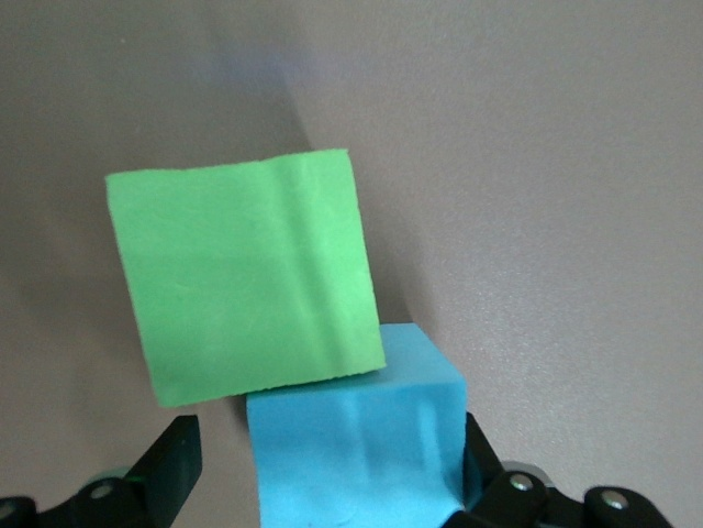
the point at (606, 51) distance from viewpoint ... 6 in
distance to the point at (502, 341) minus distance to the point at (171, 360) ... 3 in
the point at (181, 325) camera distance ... 4 in
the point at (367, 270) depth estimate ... 4 in
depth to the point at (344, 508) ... 5 in
